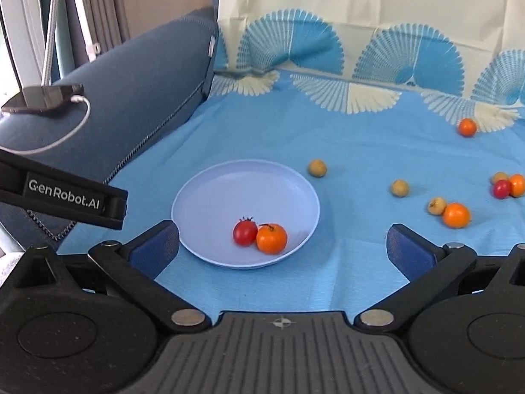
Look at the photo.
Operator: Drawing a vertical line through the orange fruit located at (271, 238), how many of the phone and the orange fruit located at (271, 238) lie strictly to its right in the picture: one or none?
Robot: none
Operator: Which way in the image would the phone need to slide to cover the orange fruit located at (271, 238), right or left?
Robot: right
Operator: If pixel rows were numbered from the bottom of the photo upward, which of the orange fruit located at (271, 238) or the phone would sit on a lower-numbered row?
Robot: the orange fruit
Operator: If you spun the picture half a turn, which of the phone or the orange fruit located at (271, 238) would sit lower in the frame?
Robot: the phone
